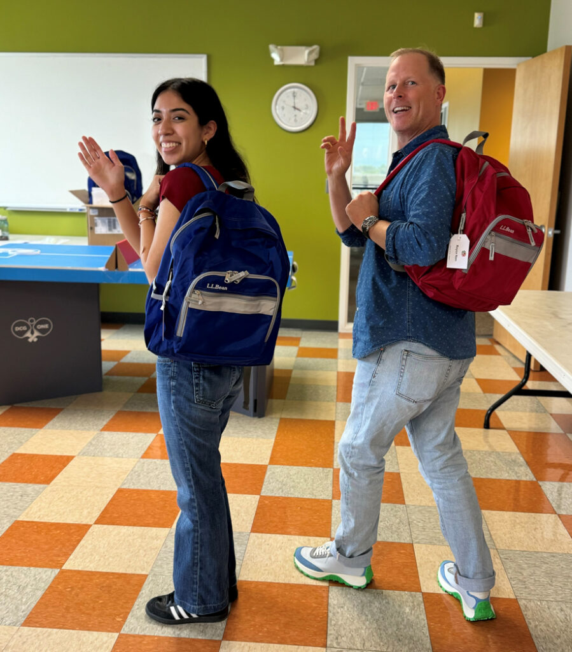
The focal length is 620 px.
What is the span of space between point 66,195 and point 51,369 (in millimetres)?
2330

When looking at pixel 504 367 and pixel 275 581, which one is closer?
pixel 275 581

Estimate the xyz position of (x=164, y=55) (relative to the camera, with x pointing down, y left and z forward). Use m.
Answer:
(-2.20, 0.99, 5.05)

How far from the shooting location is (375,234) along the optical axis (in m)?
1.50

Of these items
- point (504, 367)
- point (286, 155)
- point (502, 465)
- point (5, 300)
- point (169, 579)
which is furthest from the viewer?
point (286, 155)

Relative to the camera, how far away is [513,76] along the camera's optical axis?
7168 mm

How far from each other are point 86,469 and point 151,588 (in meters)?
0.93

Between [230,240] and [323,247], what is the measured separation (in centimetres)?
400

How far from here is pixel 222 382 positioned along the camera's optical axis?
1509mm

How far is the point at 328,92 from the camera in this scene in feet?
16.6

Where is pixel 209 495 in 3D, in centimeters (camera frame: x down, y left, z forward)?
(43, 20, 159)

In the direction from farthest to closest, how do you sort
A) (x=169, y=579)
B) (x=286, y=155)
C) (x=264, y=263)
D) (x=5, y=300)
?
(x=286, y=155), (x=5, y=300), (x=169, y=579), (x=264, y=263)

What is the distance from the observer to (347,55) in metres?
4.99

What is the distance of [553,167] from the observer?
4.14 meters

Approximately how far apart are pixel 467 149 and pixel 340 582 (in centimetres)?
132

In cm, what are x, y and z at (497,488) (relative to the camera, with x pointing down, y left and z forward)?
(67, -87, 257)

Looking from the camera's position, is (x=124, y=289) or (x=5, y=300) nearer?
(x=5, y=300)

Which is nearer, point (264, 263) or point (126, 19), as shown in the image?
point (264, 263)

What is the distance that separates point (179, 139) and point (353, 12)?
4.07 m

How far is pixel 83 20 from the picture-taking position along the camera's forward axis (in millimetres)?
5062

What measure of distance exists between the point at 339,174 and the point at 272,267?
0.42 metres

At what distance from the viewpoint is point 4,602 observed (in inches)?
71.1

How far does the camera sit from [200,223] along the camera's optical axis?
52.9 inches
